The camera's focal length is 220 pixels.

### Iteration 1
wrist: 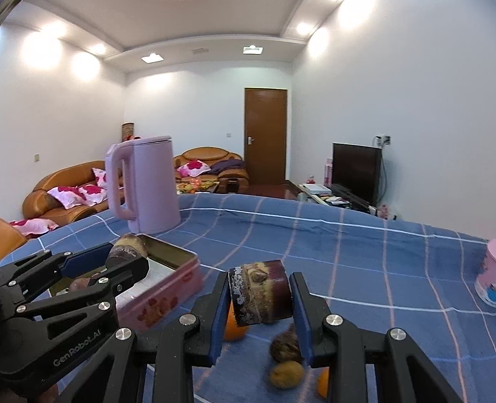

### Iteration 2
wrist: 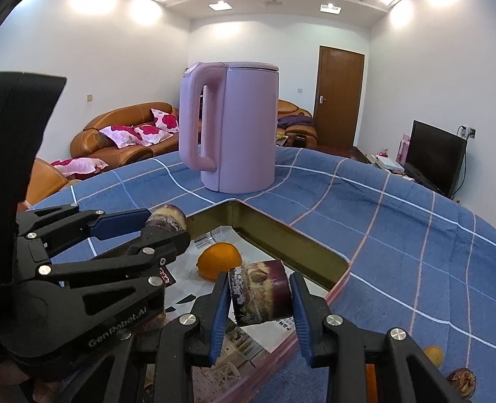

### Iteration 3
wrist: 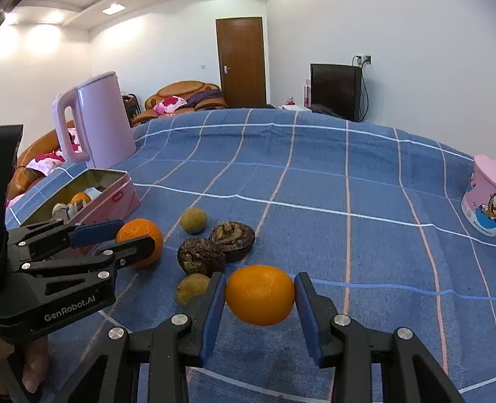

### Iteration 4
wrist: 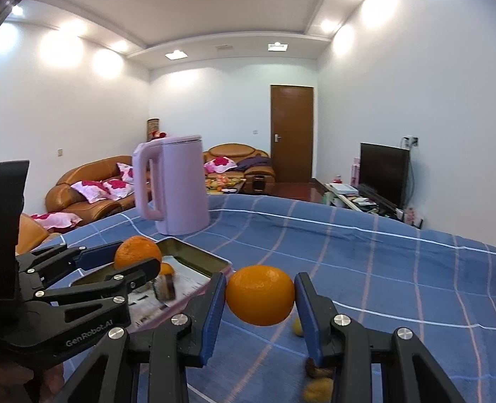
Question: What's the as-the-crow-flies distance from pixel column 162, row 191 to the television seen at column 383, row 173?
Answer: Estimated: 1707 millimetres.

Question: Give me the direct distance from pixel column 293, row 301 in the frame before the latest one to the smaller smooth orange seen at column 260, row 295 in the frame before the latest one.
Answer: My estimate is 19 millimetres.

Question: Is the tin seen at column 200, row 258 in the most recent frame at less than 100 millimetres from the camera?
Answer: nope

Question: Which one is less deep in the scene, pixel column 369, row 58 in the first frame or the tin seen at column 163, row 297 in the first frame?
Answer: Going with the tin seen at column 163, row 297 in the first frame.

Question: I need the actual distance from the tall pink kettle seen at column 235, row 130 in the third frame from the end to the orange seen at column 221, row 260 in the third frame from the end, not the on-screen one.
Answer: Estimated: 205 millimetres.

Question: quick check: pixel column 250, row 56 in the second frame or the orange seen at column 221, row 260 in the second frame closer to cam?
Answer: That's the orange seen at column 221, row 260 in the second frame.

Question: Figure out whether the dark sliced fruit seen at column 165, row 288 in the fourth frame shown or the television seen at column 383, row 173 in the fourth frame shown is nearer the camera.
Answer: The dark sliced fruit, by the look of it.

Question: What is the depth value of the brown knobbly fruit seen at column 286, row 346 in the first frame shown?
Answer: Estimated at 153 millimetres.

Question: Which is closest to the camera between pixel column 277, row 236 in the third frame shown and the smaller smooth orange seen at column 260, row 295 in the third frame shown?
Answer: The smaller smooth orange seen at column 260, row 295 in the third frame shown is closer.

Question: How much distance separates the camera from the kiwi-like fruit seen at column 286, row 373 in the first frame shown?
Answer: 133 millimetres, roughly.

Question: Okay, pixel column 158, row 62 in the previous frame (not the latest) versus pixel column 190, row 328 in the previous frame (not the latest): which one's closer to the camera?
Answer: Pixel column 190, row 328 in the previous frame (not the latest) is closest.

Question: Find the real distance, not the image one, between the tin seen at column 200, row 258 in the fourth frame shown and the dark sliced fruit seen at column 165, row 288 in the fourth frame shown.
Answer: That's roughly 79 millimetres.

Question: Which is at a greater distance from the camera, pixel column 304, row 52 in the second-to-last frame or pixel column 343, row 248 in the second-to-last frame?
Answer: It's pixel column 304, row 52 in the second-to-last frame.

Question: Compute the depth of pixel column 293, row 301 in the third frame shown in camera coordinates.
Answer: Its depth is about 104 millimetres.

